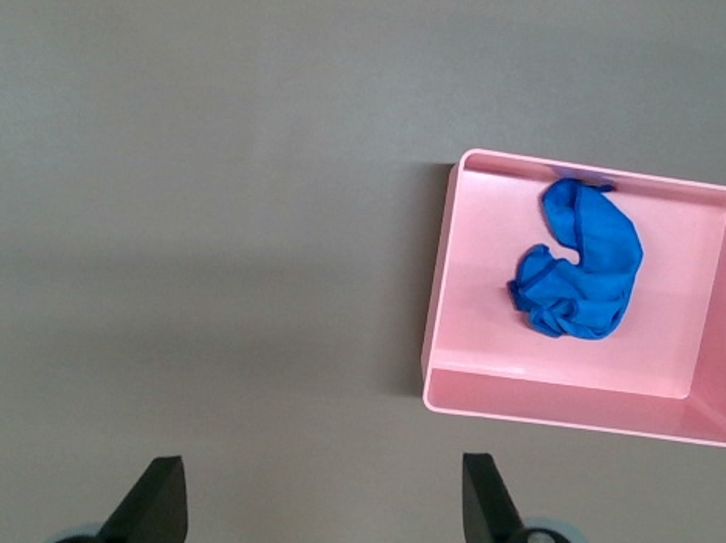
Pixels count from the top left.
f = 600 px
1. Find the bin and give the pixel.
(592, 409)
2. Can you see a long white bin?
No
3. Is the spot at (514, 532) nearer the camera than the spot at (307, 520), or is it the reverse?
The spot at (514, 532)
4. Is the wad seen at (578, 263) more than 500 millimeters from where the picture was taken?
Yes
